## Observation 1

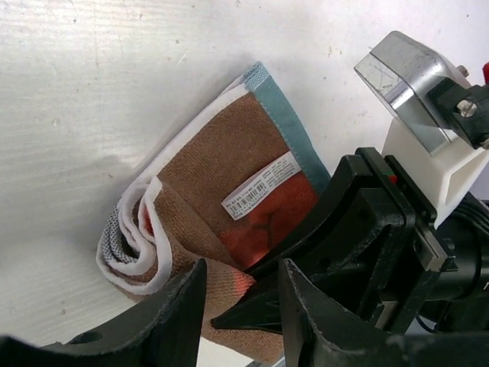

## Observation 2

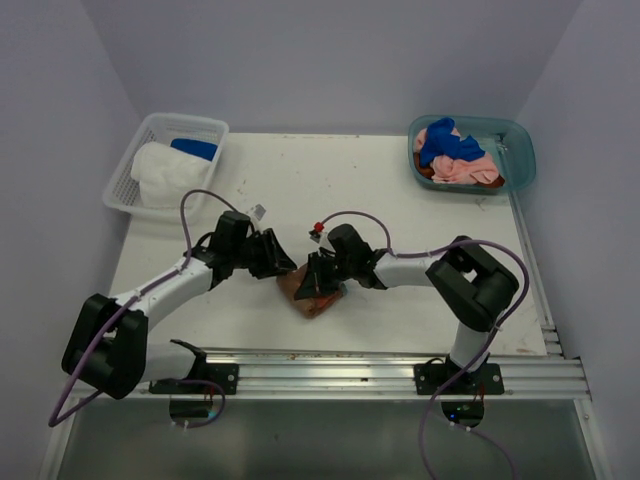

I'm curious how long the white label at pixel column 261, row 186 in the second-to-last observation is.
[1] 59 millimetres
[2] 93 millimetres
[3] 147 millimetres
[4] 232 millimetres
1
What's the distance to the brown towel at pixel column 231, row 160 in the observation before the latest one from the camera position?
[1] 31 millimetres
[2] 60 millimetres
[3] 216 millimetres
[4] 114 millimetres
3
